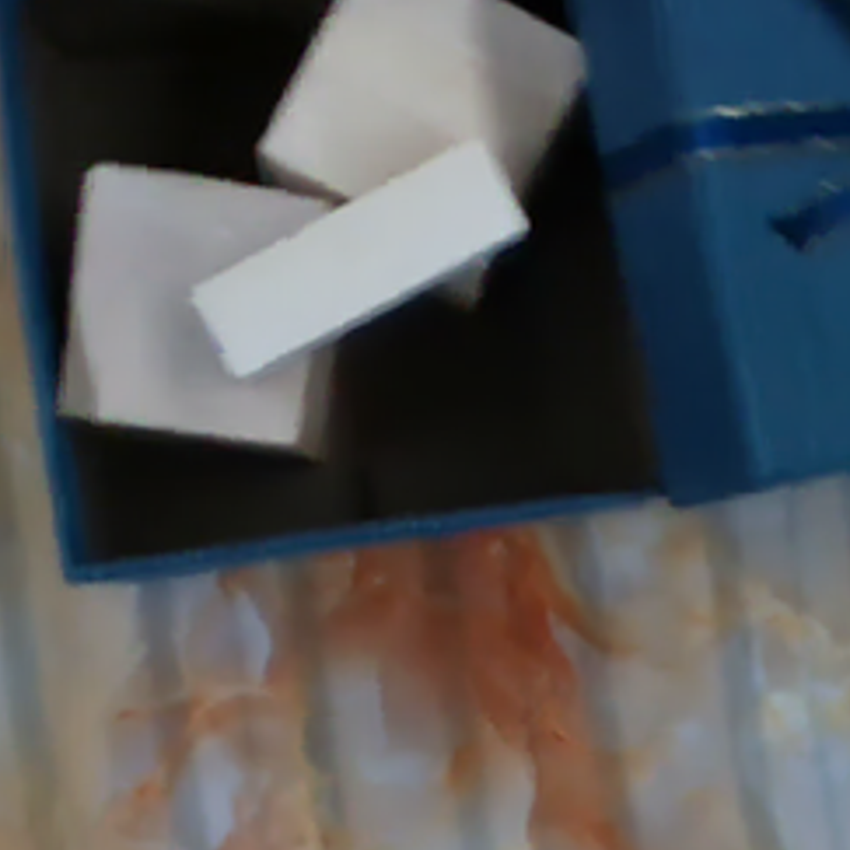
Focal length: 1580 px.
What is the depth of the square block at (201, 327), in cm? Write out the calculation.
True size: about 6.2 cm
Endpoints: (189, 436), (219, 179)
Size in the image = sqrt((219 - 189)^2 + (436 - 179)^2) = 259 px
Depth = focal length * true size / size in the image = 1580 * 6.2 / 259 = 37.8 cm
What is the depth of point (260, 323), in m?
0.365
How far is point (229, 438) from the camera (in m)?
0.381
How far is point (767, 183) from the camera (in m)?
0.352
